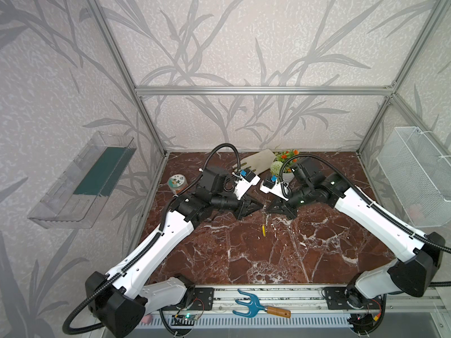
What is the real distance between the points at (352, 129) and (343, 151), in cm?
15.4
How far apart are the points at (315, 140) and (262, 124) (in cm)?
35.0
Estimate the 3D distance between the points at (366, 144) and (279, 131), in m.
0.516
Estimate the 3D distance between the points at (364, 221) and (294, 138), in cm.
80.5
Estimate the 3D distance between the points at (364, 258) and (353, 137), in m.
0.679
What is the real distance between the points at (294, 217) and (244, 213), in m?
0.152
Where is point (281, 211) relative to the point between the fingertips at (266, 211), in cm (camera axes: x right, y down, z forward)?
4.7, -0.6, -2.4
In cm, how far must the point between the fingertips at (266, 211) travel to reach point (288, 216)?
9.2
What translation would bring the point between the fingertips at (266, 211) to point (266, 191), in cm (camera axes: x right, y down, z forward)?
-0.4, -7.3, -6.9
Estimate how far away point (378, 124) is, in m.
1.101
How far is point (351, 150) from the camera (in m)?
1.271
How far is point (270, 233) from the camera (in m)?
0.919
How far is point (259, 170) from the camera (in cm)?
113.8
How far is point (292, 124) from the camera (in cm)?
115.0
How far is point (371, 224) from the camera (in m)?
0.474
